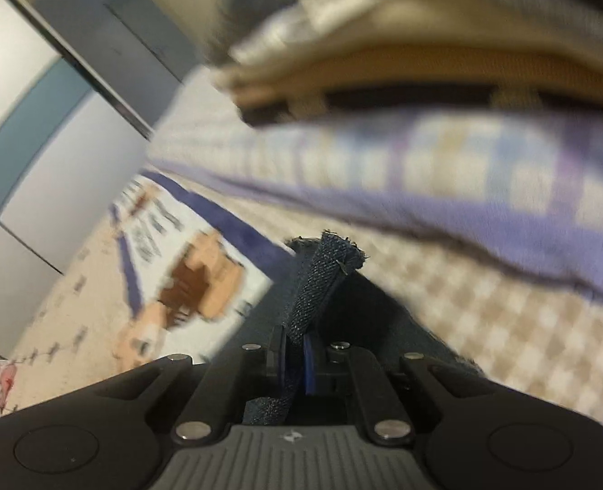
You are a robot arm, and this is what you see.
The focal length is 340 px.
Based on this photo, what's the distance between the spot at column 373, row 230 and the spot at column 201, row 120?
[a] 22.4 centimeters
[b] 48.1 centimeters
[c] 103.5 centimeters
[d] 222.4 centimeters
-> b
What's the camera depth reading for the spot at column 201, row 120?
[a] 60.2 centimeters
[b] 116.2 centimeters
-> a
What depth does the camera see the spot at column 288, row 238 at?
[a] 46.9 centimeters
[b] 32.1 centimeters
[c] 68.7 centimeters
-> b
